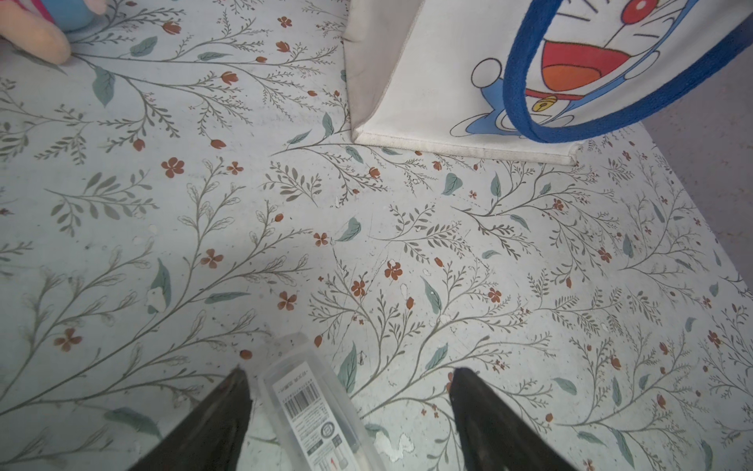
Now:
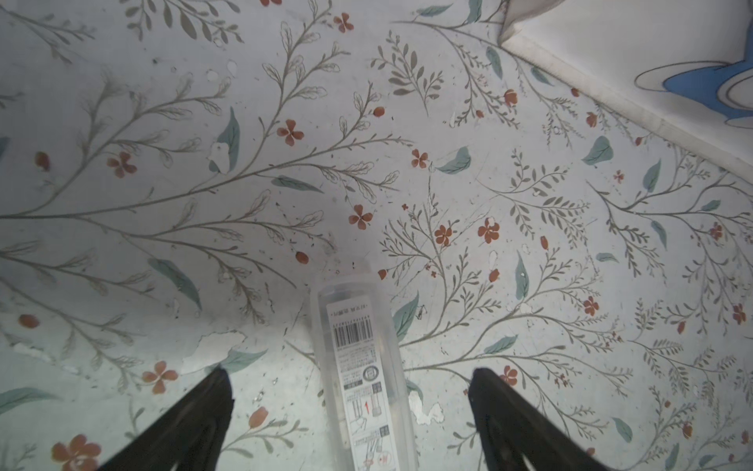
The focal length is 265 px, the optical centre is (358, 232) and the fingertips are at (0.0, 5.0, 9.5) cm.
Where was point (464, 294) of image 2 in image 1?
[392, 327]
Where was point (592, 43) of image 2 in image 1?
[410, 124]
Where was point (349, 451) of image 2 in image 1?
out of view
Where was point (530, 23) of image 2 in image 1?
[367, 124]
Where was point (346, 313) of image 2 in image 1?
[291, 386]
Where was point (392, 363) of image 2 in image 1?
[345, 413]
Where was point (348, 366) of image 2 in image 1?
[306, 431]
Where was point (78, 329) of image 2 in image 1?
out of view
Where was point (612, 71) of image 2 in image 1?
[434, 132]
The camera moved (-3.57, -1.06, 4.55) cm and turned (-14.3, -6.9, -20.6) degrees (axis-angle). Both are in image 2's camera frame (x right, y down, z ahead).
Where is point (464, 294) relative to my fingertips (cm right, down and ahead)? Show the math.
Same point in image 1: (392, 327)
Lens distortion: small
Without the rotation = (392, 327) rotated by (14.3, 6.9, 20.6) degrees = (399, 270)
Parallax in x = 399 − 464 = -65 px
Pixels from centre = 399 − 358 = 41 px
Depth = (focal length × move right − pixels from centre × move ahead) / parallax = (265 × (-3.57) − 41 × 4.55) / (-65) = (-946.05 − 186.55) / (-65) = -1132.6 / (-65) = 17.4 cm
Right of the camera ≈ 7.0 cm
Down from the camera ≈ 3.8 cm
From the fingertips = (right, down, depth) − fingertips = (7.0, 3.8, 17.4) − (0.0, 5.0, 9.5) = (7.0, -1.2, 7.9) cm
Between the fingers? no
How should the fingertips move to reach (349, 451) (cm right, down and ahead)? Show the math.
Same point in image 1: out of view, so can't triangulate
Estimated depth ≈ 13.7 cm
Right of the camera ≈ -0.4 cm
Down from the camera ≈ 10.6 cm
From the fingertips = (right, down, depth) − fingertips = (-0.4, 10.6, 13.7) − (0.0, 5.0, 9.5) = (-0.4, 5.6, 4.2) cm
Between the fingers? no
